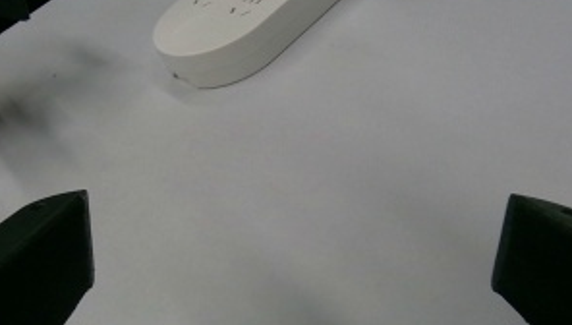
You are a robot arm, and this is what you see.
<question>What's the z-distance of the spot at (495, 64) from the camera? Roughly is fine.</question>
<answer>233 mm</answer>
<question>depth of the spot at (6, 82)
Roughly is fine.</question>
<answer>401 mm</answer>
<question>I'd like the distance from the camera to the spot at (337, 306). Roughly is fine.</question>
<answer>173 mm</answer>
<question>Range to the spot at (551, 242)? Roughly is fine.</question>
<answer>81 mm</answer>
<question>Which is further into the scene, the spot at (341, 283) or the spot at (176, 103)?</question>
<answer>the spot at (176, 103)</answer>
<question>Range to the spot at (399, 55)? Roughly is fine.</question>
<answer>259 mm</answer>
